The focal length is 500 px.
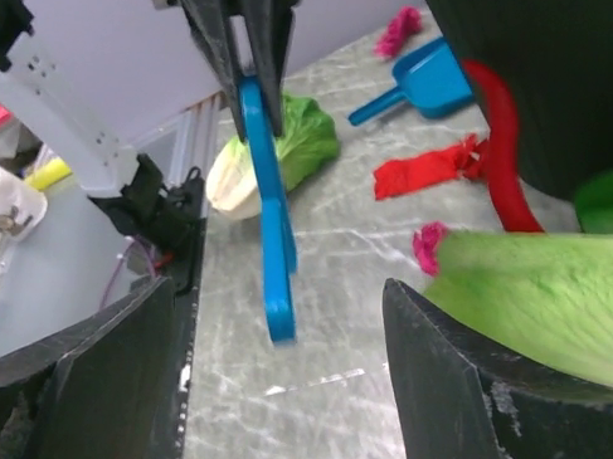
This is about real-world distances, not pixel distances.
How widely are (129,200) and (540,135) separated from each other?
44.7 cm

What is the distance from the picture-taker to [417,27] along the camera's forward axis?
0.67m

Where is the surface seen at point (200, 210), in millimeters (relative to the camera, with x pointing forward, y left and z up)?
(718, 154, 27)

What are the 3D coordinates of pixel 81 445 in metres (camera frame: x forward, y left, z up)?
(0.083, 0.039, -0.037)

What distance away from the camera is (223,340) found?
0.57m

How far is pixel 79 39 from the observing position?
0.78 m

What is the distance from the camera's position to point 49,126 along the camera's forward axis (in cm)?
49.8

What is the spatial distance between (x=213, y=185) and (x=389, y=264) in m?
0.24

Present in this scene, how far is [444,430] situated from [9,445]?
67 mm

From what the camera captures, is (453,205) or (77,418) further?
(453,205)

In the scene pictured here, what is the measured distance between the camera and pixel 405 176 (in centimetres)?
55.4

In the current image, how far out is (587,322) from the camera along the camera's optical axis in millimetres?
251

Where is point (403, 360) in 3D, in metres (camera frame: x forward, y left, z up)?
(0.119, -0.023, -0.031)

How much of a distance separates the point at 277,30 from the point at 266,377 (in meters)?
0.37

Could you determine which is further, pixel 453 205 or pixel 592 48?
pixel 453 205

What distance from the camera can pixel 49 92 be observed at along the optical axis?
1.561 feet

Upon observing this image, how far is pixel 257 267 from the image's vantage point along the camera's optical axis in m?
0.60

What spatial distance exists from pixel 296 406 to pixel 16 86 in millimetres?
400

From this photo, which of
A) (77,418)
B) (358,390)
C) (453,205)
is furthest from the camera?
(453,205)

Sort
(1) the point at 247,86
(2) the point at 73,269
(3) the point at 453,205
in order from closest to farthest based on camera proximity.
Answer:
(1) the point at 247,86 < (3) the point at 453,205 < (2) the point at 73,269

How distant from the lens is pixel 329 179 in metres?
0.62

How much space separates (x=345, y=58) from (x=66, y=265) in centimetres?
57.5

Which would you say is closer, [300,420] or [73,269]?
[300,420]
